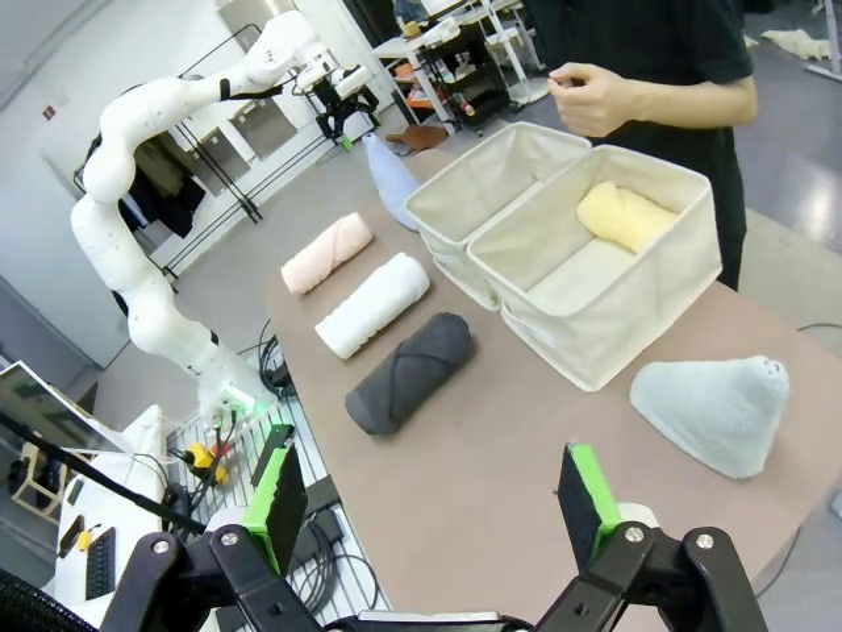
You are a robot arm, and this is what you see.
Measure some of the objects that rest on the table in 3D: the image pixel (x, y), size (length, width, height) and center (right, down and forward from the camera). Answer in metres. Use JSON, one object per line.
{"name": "light blue towel", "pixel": [726, 415], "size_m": [0.182, 0.049, 0.201], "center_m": [0.259, 0.075, 0.397]}
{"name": "beige fabric storage bin", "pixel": [588, 306], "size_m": [0.305, 0.232, 0.146], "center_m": [0.243, -0.081, 0.609]}
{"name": "dark gray rolled towel", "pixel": [422, 362], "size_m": [0.205, 0.057, 0.076], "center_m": [-0.004, 0.092, 0.674]}

